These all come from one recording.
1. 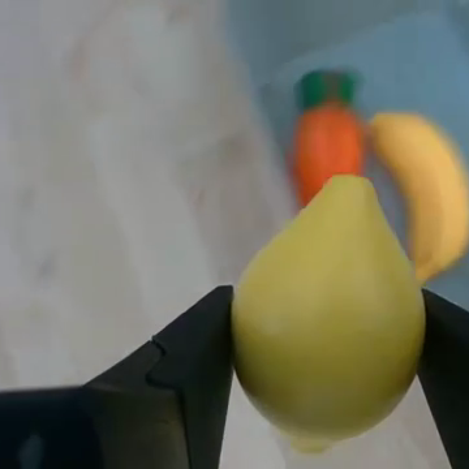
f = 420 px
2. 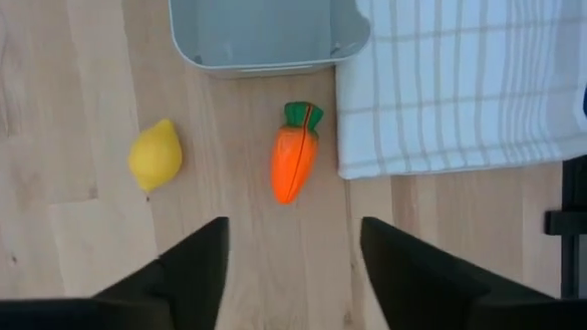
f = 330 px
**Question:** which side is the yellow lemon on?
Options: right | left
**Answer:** left

